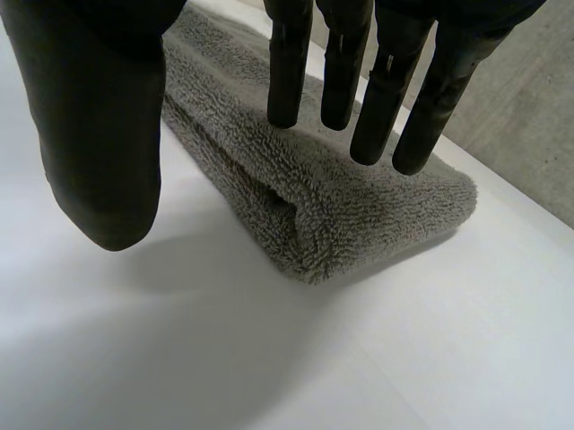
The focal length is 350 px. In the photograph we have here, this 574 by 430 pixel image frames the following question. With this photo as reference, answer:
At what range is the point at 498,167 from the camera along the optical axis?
1.905 feet

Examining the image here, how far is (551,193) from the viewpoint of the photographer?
0.537m

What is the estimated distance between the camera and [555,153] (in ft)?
1.730

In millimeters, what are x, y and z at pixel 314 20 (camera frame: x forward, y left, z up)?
(786, -68, 430)

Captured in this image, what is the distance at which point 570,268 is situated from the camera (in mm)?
402

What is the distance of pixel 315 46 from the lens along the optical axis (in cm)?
76.5

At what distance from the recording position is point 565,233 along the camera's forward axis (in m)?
0.493

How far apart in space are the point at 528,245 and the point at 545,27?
0.350 m

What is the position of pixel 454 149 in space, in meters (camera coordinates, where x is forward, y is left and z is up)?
(0.587, -0.284, 0.105)

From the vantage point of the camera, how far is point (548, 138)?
20.89 inches

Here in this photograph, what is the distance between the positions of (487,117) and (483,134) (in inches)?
1.10

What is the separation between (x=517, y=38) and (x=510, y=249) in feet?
1.226

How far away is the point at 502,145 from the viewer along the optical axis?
0.572 m

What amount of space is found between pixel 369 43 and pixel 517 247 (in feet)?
1.640

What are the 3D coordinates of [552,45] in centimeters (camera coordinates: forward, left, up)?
(51.4, -39.3, 24.5)

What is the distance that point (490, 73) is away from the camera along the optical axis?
570 millimetres

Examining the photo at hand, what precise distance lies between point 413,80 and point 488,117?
14.9 centimetres
